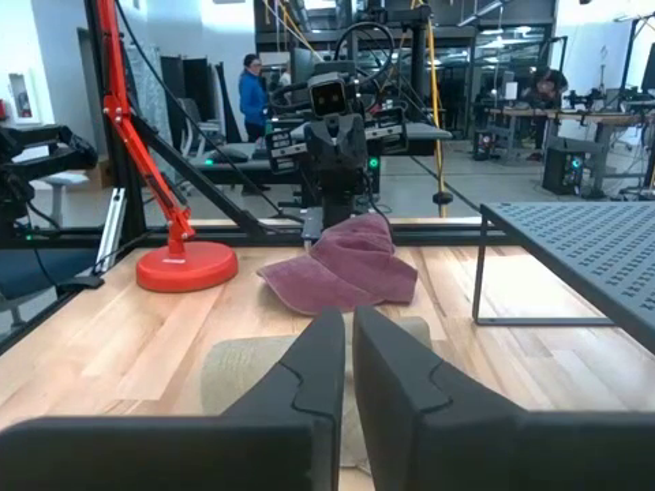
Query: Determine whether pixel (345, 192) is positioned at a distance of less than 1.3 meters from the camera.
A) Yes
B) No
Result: A
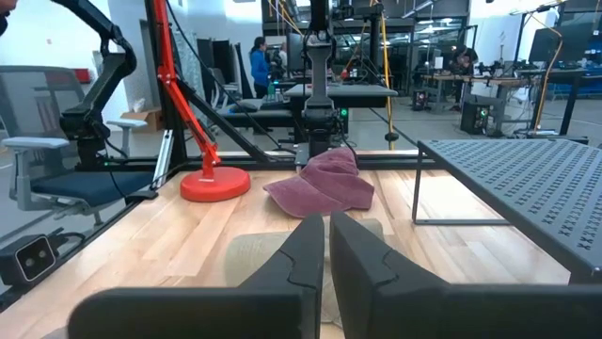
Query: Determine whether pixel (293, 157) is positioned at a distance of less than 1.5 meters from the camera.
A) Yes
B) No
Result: A
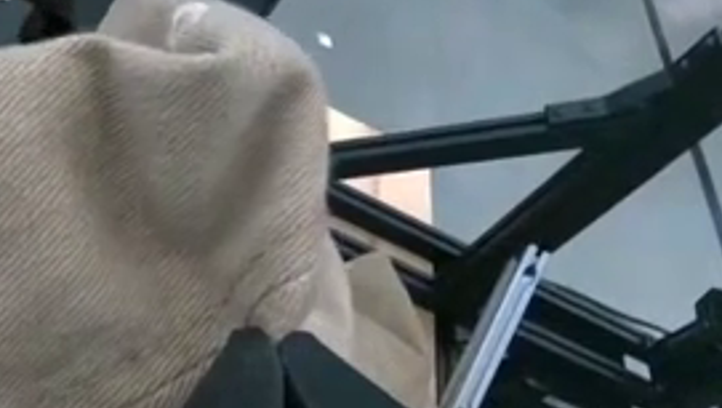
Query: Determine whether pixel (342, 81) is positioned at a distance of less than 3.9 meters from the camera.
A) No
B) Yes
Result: B
